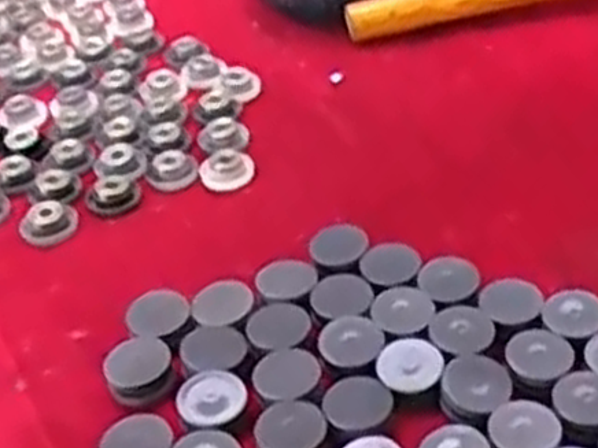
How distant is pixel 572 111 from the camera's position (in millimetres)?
672

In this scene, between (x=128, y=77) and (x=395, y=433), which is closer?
(x=395, y=433)

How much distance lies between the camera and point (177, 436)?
51.2 centimetres

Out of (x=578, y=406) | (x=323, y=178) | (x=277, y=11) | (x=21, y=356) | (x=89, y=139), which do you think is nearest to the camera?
(x=578, y=406)

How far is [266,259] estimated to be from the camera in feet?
2.013

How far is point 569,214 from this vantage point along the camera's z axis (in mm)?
609

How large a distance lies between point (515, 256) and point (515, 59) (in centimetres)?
20.2

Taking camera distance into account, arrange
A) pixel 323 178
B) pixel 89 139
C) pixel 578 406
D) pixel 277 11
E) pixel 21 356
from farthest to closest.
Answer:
pixel 277 11 > pixel 89 139 > pixel 323 178 > pixel 21 356 > pixel 578 406

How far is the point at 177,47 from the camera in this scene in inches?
31.83

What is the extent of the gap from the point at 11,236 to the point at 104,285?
0.278 feet

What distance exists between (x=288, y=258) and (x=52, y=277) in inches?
5.44

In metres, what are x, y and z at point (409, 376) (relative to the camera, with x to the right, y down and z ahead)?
(0.054, 0.074, 0.522)

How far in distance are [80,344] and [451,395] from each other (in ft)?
0.670

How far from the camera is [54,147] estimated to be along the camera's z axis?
71.6 cm

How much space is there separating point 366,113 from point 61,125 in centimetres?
21.0

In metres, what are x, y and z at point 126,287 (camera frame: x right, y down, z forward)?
(-0.096, 0.035, 0.606)

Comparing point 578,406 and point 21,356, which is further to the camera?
point 21,356

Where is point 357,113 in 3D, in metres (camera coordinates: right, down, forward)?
(0.038, -0.074, 0.700)

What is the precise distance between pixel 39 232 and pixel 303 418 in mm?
235

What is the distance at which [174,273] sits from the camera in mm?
607

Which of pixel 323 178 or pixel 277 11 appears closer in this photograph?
pixel 323 178

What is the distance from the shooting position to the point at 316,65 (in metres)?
0.778

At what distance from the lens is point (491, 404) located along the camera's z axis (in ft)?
1.657
